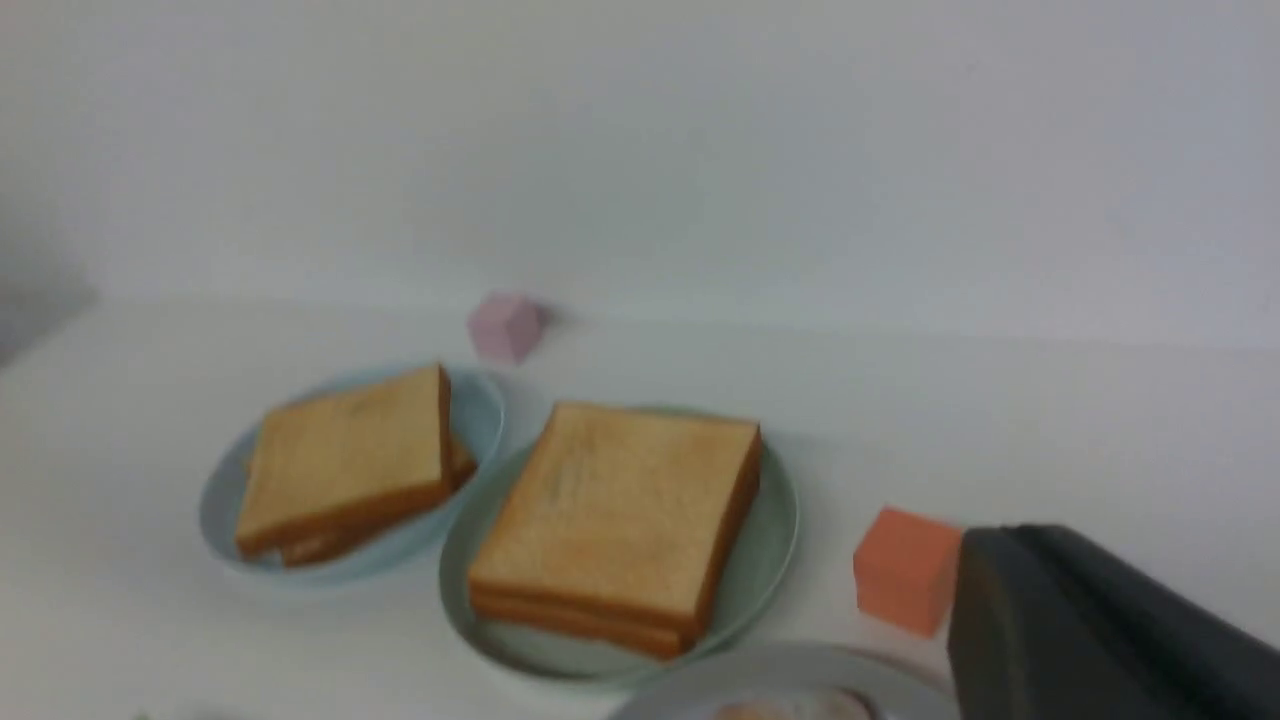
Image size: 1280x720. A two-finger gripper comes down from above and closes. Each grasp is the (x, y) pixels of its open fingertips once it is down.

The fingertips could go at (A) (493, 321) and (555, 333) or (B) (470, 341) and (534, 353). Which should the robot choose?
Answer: B

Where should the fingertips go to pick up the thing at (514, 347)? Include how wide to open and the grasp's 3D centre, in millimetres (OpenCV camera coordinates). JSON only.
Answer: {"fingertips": [[460, 348], [539, 353]], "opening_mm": 67, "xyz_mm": [-114, -18, 650]}

